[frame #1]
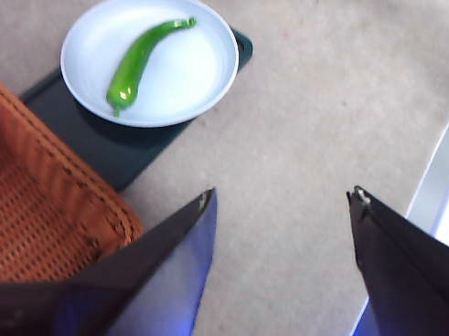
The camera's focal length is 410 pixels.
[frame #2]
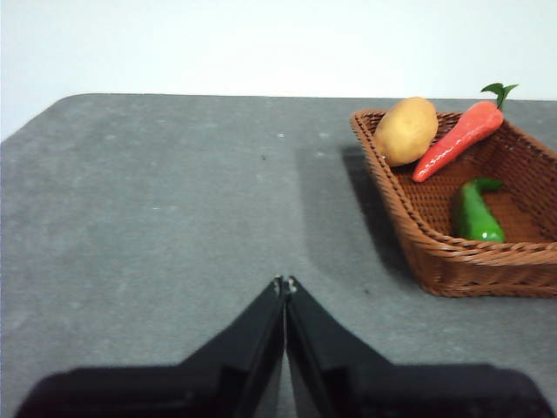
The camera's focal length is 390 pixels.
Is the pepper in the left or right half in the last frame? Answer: right
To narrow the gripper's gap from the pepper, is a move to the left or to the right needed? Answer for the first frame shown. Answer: left
